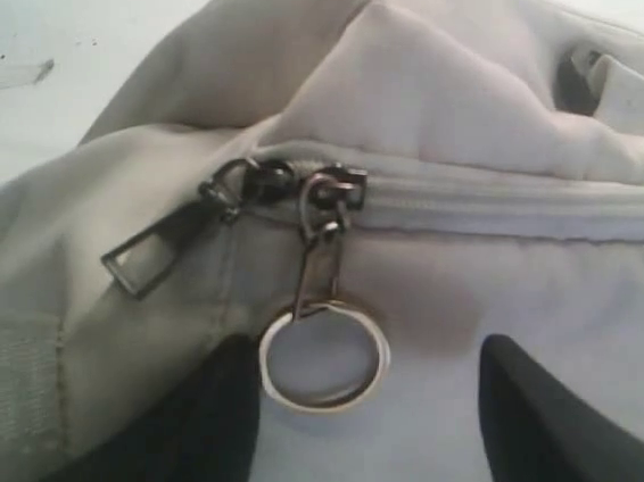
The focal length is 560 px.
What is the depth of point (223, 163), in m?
0.112
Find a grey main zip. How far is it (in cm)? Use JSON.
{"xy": [140, 264], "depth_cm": 10.9}
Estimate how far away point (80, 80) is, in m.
0.311
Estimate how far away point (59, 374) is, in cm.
11.1
